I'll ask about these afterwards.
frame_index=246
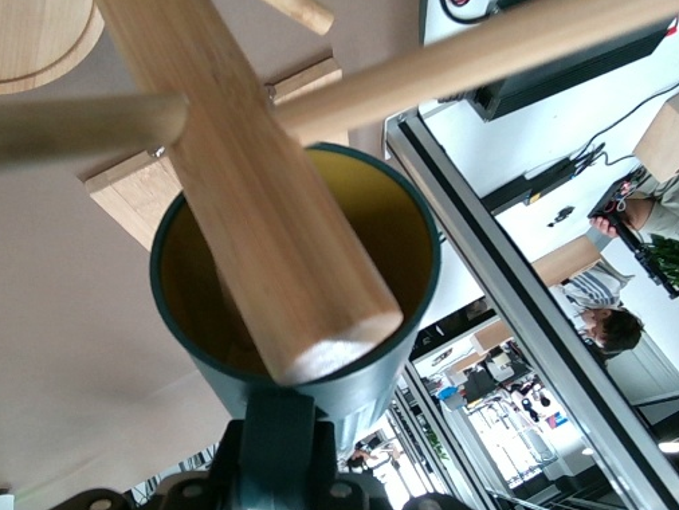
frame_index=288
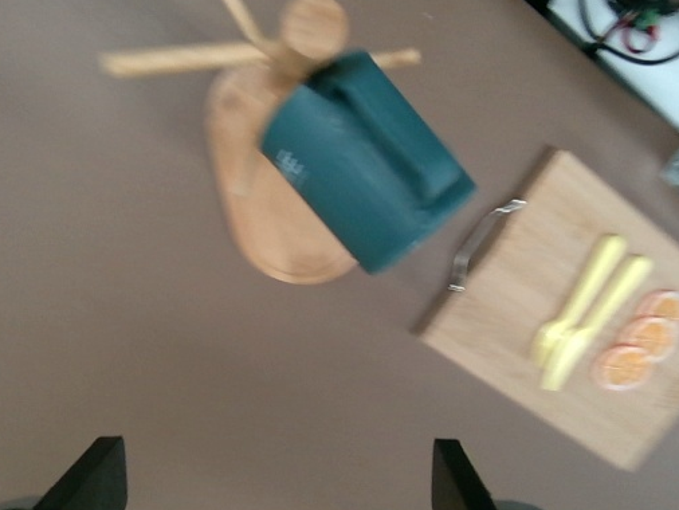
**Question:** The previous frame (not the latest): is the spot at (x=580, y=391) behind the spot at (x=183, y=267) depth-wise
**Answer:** Yes

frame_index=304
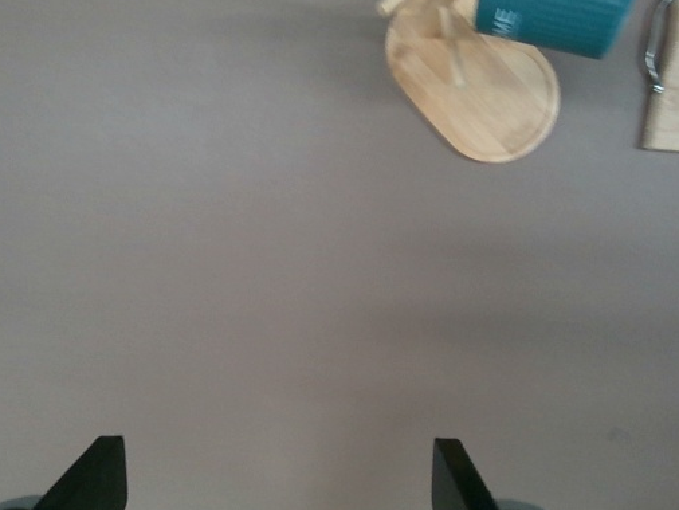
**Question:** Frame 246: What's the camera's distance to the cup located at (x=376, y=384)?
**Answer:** I'd say 14cm.

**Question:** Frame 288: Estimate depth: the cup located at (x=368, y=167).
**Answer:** Depth: 26cm.

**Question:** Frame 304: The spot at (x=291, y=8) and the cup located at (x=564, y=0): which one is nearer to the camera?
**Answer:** The cup located at (x=564, y=0) is nearer.

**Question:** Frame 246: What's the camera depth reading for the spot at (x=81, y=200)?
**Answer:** 44cm, roughly.

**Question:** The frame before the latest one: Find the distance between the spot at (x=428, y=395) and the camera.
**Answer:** 58cm.

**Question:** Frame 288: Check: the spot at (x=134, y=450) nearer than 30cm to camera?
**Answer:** No

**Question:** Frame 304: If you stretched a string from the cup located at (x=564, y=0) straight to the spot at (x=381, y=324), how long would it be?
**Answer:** The distance is about 40cm.

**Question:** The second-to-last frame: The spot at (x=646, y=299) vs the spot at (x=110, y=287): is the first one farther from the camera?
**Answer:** Yes

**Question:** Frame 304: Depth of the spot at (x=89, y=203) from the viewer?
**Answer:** The spot at (x=89, y=203) sits about 63cm away.

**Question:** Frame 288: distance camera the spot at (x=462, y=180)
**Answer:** Roughly 26cm from the viewpoint.

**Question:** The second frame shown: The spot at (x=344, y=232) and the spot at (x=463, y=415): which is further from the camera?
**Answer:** I think the spot at (x=463, y=415).

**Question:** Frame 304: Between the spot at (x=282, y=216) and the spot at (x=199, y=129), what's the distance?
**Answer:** Straight line: 14cm.

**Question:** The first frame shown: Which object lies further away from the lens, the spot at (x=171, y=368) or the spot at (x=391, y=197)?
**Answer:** Farther: the spot at (x=171, y=368)

